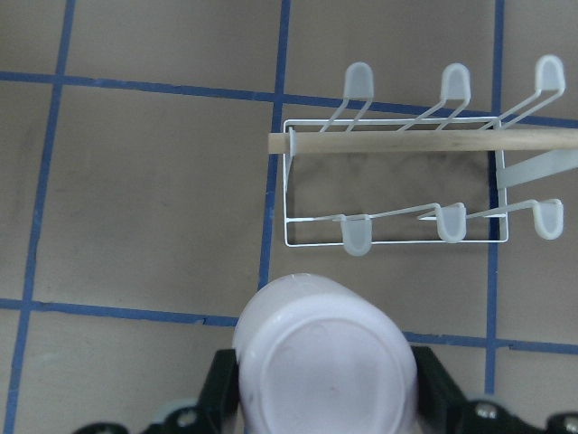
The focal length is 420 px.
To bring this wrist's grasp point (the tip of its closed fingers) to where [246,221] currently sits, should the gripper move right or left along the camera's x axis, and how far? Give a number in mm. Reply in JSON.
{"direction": "left", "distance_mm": 58}

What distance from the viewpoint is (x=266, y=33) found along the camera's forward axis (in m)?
0.454

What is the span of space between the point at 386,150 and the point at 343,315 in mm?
158

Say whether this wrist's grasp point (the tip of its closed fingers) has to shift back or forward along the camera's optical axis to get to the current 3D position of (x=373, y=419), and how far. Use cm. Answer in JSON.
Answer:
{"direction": "back", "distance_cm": 2.5}

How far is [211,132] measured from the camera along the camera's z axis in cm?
44.4

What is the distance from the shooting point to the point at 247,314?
0.171 meters

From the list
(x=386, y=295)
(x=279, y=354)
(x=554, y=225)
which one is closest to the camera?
(x=279, y=354)

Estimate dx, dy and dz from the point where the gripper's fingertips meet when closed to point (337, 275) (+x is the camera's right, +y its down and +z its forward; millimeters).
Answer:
(36, 2, 273)

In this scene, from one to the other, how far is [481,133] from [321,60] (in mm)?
235

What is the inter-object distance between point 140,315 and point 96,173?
0.154m

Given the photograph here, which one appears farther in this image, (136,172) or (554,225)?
(136,172)

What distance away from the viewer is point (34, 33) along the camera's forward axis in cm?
45.0

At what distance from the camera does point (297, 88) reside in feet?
1.473

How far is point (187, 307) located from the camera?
0.428m

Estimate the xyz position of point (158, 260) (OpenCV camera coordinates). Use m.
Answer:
(-0.136, 0.045, 0.432)

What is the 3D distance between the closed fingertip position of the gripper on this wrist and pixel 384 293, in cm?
28.5

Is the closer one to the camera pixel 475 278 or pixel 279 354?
pixel 279 354

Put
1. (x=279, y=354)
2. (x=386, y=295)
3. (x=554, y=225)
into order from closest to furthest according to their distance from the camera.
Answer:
1. (x=279, y=354)
2. (x=554, y=225)
3. (x=386, y=295)

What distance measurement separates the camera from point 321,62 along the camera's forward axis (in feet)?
1.482

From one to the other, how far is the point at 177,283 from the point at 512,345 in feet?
1.144

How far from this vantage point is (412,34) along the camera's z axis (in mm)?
456

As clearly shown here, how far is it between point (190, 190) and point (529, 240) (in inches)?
14.12

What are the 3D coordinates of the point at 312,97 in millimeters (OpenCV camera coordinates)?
(23, -128, 448)

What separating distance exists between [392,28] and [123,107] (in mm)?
301

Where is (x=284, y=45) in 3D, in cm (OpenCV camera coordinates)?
(-0.6, -18.5, 45.3)

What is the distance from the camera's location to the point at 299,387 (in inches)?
5.37

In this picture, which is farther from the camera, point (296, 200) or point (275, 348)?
point (296, 200)
